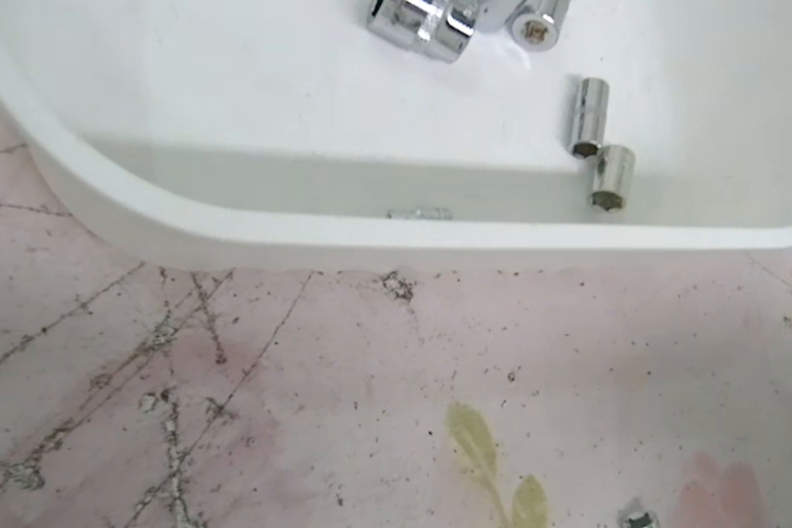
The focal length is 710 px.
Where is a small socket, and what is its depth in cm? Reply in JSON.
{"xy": [594, 92], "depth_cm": 25.6}
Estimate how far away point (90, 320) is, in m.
0.183
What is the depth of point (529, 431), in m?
0.235
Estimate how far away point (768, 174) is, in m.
0.245
